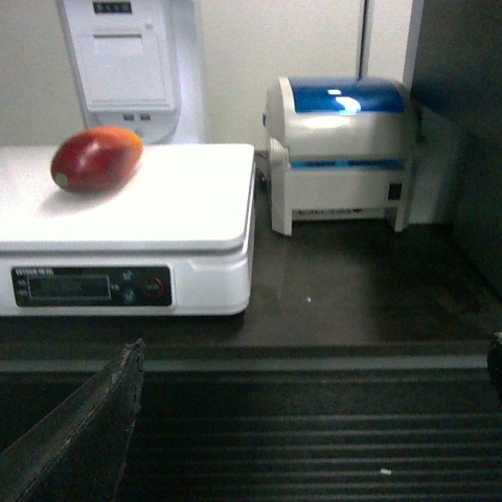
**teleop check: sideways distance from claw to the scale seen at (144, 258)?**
It's 114 millimeters left.

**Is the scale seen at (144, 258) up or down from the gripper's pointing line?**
The gripper should go down.

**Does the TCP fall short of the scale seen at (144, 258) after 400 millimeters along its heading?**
No

